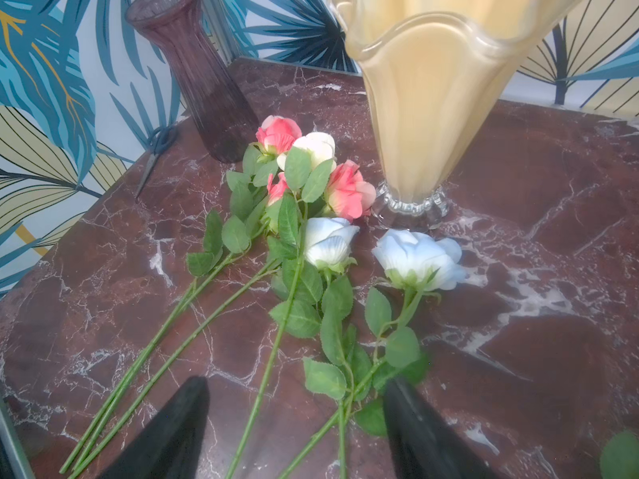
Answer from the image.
What is the distance between the spot at <357, 356> and the spot at <232, 40>, measured point to point? I need it in cm. Digits only.
Answer: 71.5
How far is it from the spot at <19, 317> over to the spot at <489, 259>? I need it in cm. Digits only.
Answer: 67.4
Which one is less deep in the scene, the spot at <489, 259> or the spot at <297, 119>?
Answer: spot at <489, 259>
